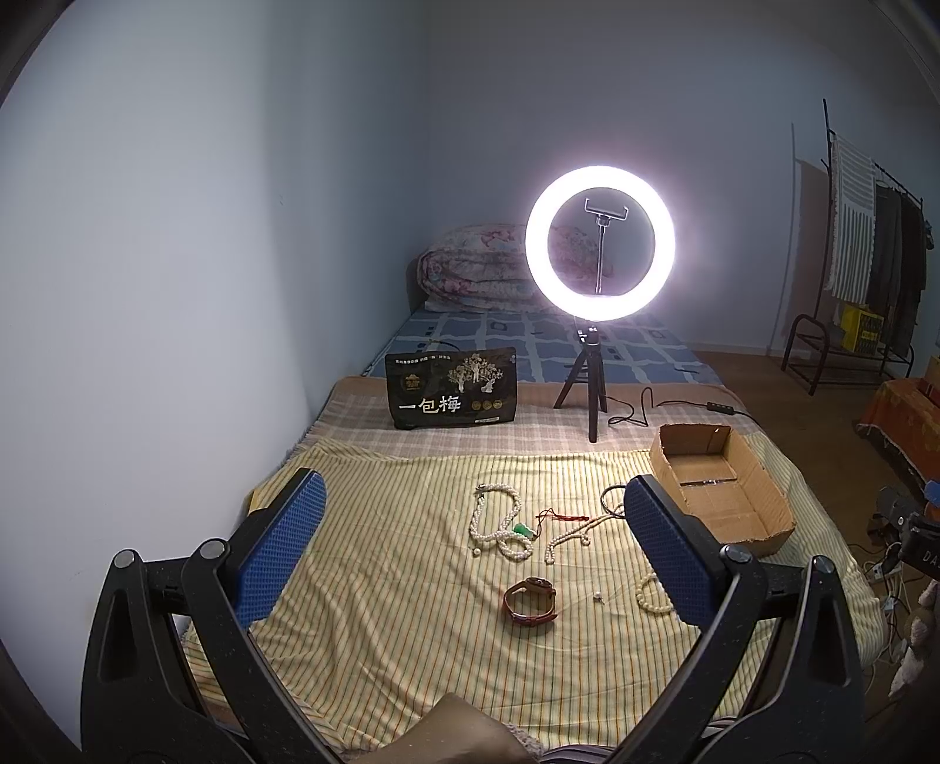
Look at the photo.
Quick check: width of the black snack bag?

6 inches.

Tell me which of the black snack bag and the red-strapped watch is more distant from the lens.

The black snack bag.

The tripod is how far from the camera?

25 inches.

Give me a length estimate for the black snack bag.

9 inches.

